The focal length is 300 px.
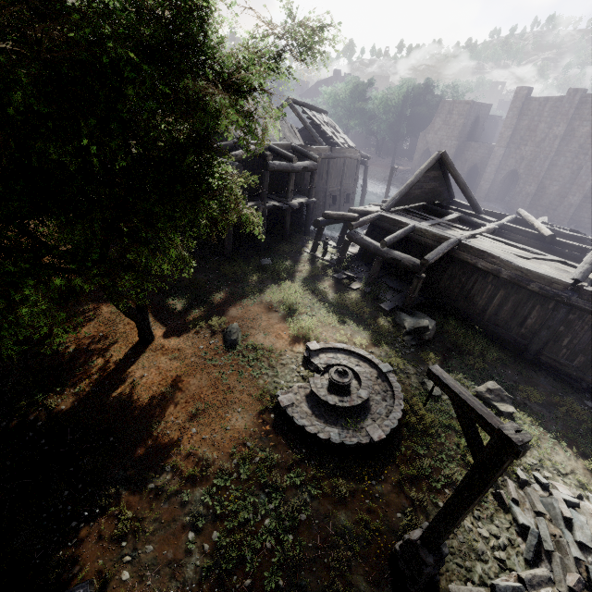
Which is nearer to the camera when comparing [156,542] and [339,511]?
[156,542]

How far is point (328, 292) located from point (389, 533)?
10.1 meters

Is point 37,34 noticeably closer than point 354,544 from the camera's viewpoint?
Yes

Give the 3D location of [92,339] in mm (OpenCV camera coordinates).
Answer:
(-7375, 1589, 10703)

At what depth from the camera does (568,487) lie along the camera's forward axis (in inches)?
329

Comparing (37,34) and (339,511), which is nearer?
(37,34)

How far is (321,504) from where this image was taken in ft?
23.7

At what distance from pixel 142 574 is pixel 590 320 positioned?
1560 centimetres

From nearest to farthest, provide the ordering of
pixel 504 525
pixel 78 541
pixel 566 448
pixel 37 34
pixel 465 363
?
pixel 37 34
pixel 78 541
pixel 504 525
pixel 566 448
pixel 465 363

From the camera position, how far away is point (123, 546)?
6098mm

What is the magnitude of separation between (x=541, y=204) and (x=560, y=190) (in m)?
2.09

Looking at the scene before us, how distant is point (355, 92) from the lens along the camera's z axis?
49125 mm

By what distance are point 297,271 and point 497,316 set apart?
9944 mm

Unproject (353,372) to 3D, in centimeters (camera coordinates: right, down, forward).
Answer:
(198, 261, 1013)

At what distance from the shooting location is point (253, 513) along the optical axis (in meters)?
6.89

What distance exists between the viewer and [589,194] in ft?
101

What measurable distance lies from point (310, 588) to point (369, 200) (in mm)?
40320

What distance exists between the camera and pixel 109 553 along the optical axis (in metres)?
6.01

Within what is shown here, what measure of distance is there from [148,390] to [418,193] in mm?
18218

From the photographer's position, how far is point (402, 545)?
614 cm

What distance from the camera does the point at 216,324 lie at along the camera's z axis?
12008 millimetres

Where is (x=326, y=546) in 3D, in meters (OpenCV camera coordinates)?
(0.66, 5.52, 6.54)

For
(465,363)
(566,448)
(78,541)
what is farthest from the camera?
(465,363)
